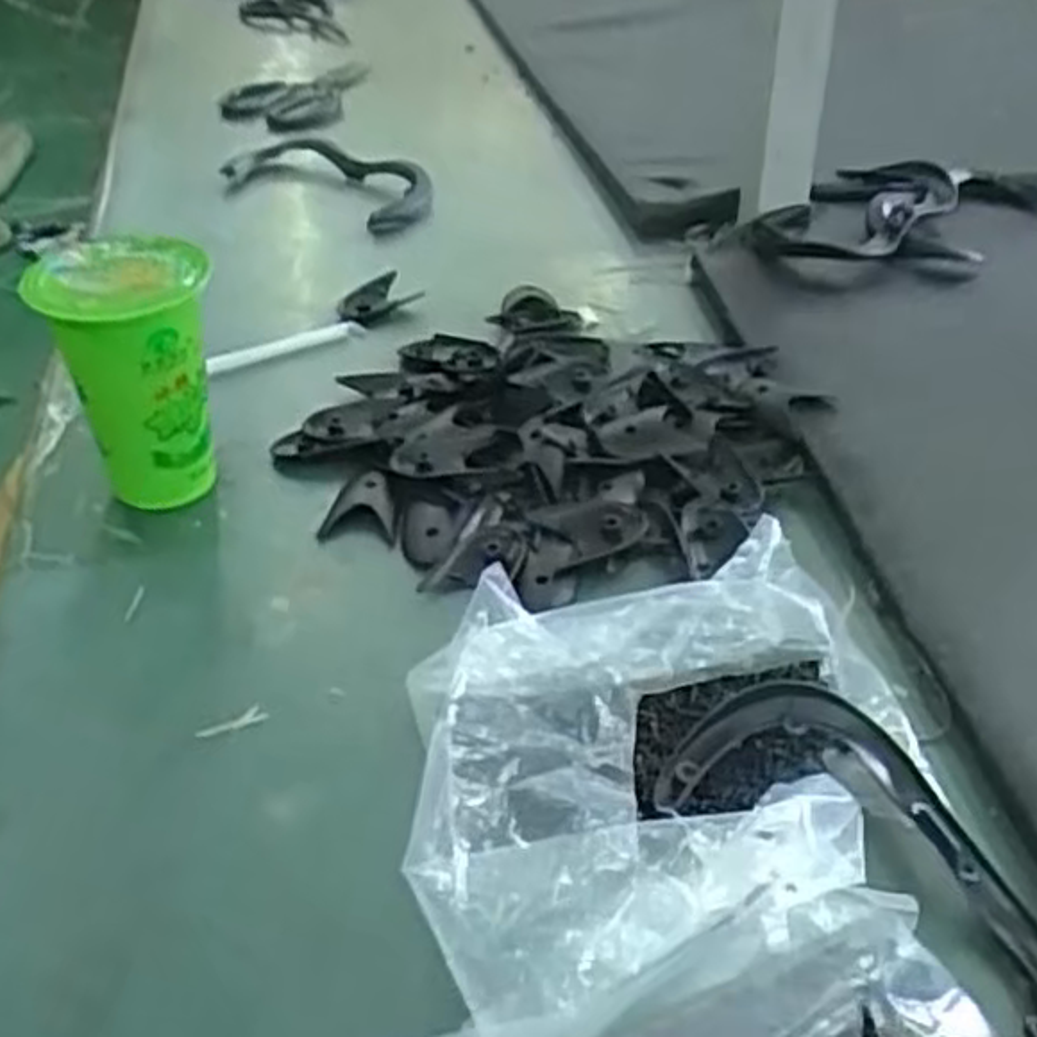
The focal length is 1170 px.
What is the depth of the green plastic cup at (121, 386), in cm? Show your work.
Opposite edges: (128, 234), (128, 506)
Real size ≈ 14.3 cm
Size in pixels = 506 - 234 = 272 px
Depth = focal length × real size / size in pixels = 1170 × 14.3 / 272 = 61.5 cm
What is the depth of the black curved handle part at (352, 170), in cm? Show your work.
Opposite edges: (231, 159), (430, 211)
Real size ≈ 17.3 cm
Size in pixels = √((430 - 231)² + (211 - 159)²) = 206 px
Depth = focal length × real size / size in pixels = 1170 × 17.3 / 206 = 98.3 cm
